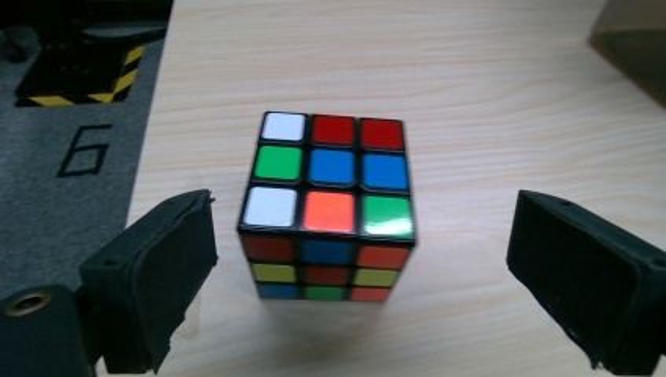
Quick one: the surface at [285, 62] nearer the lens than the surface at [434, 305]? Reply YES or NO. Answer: NO.
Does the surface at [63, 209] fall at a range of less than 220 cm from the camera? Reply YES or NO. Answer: YES.
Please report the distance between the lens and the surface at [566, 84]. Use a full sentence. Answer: Measured from the camera, the surface at [566, 84] is 25.9 cm away.
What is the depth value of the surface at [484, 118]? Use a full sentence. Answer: The distance between the lens and the surface at [484, 118] is 22.9 cm.
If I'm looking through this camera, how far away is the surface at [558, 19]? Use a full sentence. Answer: In camera coordinates, the surface at [558, 19] has a depth of 32.4 cm.
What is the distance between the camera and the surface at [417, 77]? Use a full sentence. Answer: Measured from the camera, the surface at [417, 77] is 25.4 cm away.
